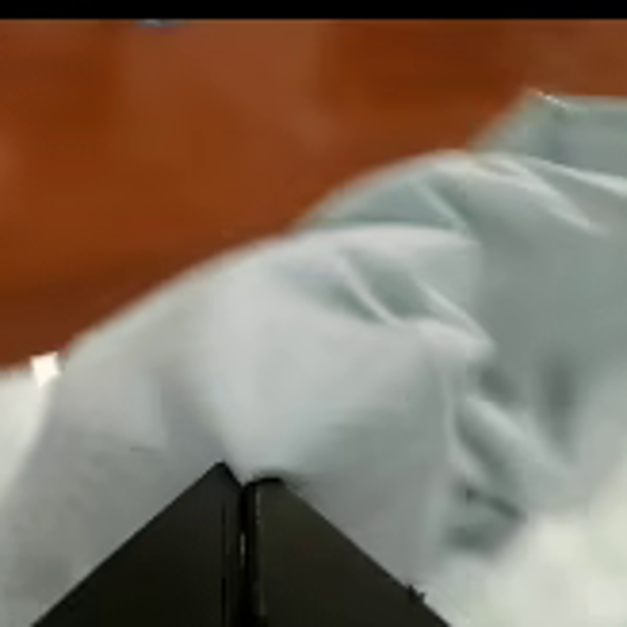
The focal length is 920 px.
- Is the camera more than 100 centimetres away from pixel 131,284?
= No.
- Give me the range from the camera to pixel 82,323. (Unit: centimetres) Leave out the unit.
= 80.7
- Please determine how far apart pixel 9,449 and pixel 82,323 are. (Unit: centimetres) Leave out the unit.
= 14.8
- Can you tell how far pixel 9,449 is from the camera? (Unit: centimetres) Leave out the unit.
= 70.0
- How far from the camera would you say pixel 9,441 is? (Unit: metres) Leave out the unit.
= 0.704
